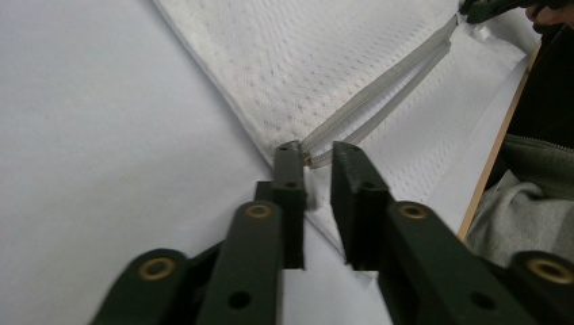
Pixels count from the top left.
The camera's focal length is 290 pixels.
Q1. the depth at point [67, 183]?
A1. 4 inches

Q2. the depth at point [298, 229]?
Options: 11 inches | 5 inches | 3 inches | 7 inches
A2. 3 inches

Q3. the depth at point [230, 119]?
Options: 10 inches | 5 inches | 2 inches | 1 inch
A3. 5 inches

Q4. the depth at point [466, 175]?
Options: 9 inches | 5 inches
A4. 9 inches

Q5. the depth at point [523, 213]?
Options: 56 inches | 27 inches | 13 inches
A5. 13 inches

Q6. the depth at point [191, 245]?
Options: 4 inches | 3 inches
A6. 4 inches

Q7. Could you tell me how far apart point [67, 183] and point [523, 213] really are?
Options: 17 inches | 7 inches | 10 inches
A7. 17 inches

